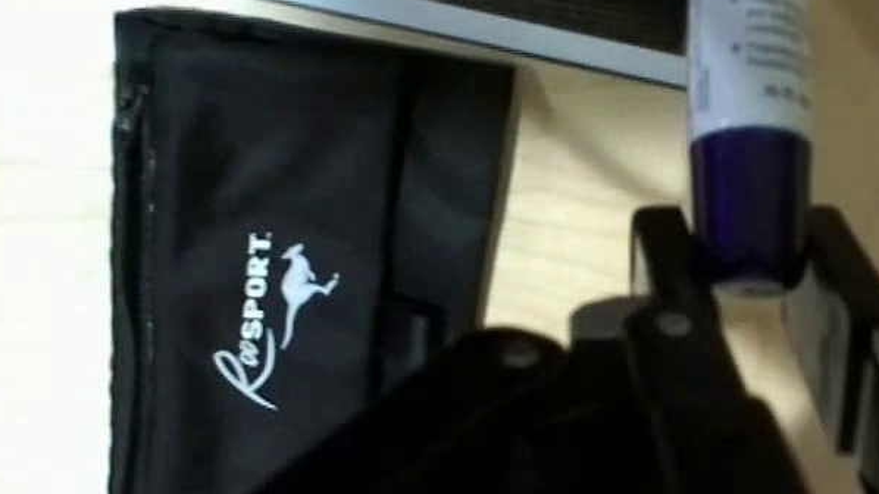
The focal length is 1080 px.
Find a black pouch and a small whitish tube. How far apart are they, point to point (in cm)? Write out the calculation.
Black pouch: pixel (306, 141), depth ~ 28.0 cm
Small whitish tube: pixel (751, 105), depth ~ 15.0 cm
Difference in the image plane ~ 9.2 cm
Depth difference = 28.0 - 15.0 = 13.0 cm
Straight-line distance = sqrt(difference in the image plane**2 + depth difference**2) = sqrt(9.2**2 + 13.0**2) = 15.9 cm
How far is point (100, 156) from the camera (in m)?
0.306
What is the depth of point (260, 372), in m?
0.308
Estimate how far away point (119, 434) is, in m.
0.315
